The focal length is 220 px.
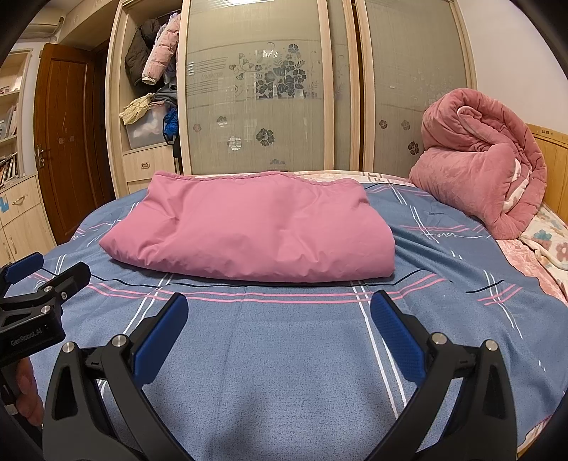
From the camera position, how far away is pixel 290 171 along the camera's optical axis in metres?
1.118

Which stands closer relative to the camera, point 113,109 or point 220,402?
point 220,402

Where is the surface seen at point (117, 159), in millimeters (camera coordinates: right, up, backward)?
(-1094, 480, -1099)

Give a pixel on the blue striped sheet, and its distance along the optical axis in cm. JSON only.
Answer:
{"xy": [284, 355], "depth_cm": 21.4}

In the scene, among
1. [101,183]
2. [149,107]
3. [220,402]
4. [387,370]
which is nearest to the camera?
[220,402]

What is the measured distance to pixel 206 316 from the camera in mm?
267

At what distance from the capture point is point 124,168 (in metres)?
1.169

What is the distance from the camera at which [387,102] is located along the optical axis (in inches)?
35.89

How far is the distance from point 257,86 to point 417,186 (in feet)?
3.021

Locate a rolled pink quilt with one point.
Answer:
(479, 163)

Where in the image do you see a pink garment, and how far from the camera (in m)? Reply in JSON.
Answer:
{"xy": [256, 231], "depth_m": 0.346}

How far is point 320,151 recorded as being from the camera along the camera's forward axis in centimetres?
106.3

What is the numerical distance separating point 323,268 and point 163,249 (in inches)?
10.18

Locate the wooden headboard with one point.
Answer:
[550, 160]

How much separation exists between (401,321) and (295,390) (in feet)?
0.512

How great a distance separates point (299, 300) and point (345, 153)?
3.253ft

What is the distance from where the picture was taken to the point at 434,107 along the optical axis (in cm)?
62.3

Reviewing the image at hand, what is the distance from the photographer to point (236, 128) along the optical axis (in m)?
1.026

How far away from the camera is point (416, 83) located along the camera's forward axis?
831 mm

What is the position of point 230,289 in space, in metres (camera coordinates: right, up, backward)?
(-0.077, -0.089, -0.318)

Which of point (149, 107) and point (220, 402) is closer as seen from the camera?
point (220, 402)
